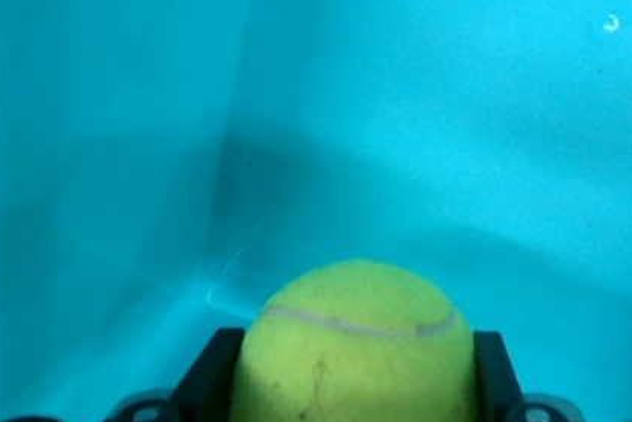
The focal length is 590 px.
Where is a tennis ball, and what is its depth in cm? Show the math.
Pixel: (355, 392)
Opposite edges: (234, 383), (475, 383)
Size in the image = 475 - 234 = 241 px
Physical size ~ 5.5 cm
Distance = focal length * physical size / size in the image = 590 * 5.5 / 241 = 13.5 cm
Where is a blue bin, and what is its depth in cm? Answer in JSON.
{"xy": [526, 43], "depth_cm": 19.1}
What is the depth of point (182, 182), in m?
0.198
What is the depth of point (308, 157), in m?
0.215
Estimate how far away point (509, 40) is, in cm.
19.1
